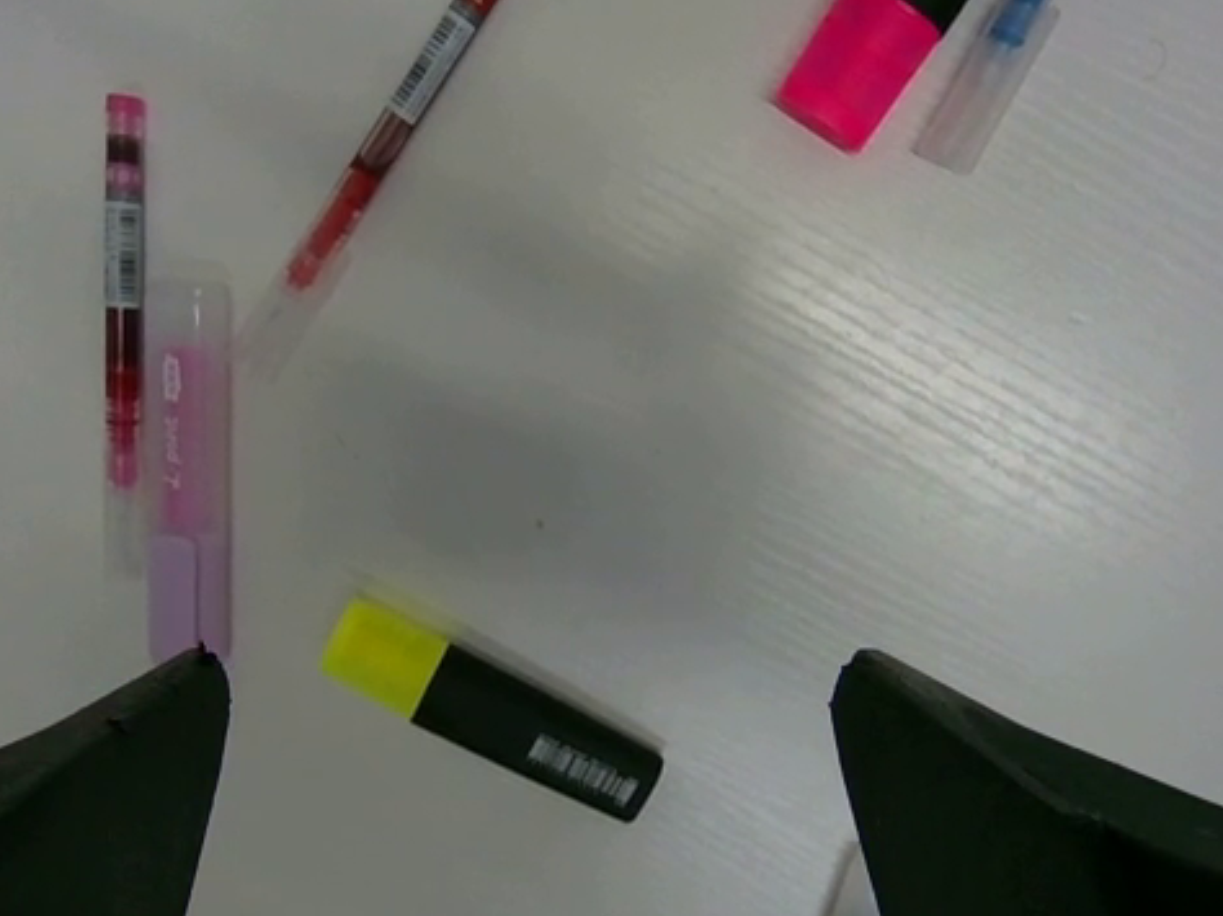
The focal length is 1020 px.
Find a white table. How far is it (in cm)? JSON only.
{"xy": [736, 486], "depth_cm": 28.7}
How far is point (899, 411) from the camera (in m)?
0.276
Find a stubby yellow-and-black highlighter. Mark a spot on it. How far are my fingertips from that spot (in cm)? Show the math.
Where the fingertips would meet: at (528, 671), depth ≈ 14.9 cm
Stubby yellow-and-black highlighter: at (491, 744), depth ≈ 30.0 cm
Ahead = object depth - fingertip depth = 30.0 - 14.9 = 15.1 cm
Right of the fingertips ≈ -1.4 cm
Down from the fingertips ≈ 4.4 cm
Straight-line distance = √(ahead² + right² + down²) = √(15.1² + (-1.4)² + 4.4²) = 15.8 cm
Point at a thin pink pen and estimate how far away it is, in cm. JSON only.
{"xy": [122, 279], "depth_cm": 29.0}
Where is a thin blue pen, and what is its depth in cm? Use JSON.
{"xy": [1007, 9], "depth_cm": 24.6}
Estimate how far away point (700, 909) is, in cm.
31.7
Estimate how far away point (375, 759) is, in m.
0.321
